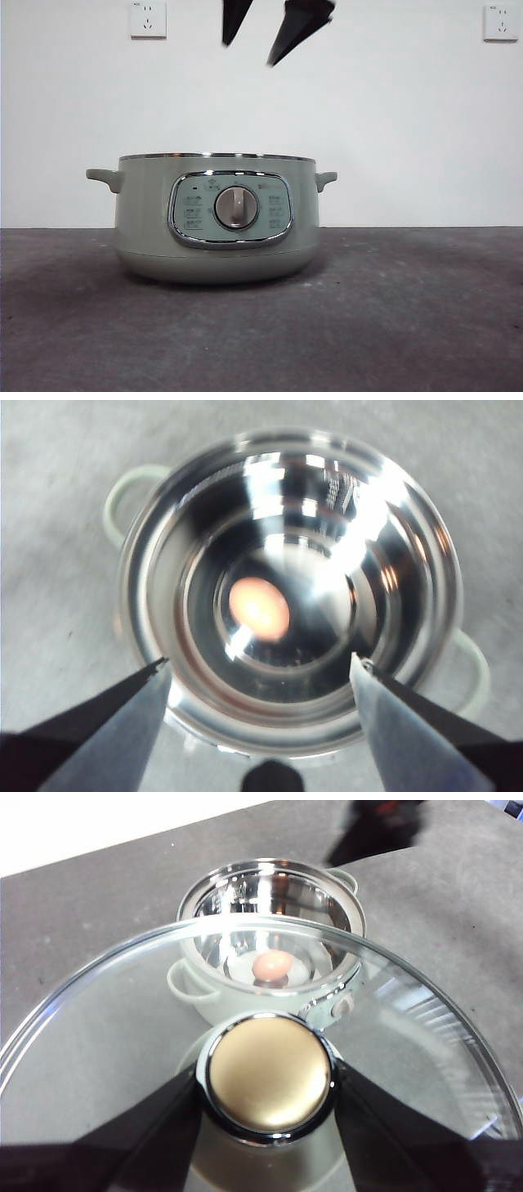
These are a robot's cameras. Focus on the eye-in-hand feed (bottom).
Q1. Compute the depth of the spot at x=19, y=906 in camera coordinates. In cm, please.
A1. 64.9 cm

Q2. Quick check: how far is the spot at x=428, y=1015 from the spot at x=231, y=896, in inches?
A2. 15.5 in

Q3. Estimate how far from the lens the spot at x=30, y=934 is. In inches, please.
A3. 24.2 in

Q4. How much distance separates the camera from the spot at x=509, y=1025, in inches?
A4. 21.6 in

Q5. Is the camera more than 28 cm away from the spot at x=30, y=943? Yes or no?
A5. yes

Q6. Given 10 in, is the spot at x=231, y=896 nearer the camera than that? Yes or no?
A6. no

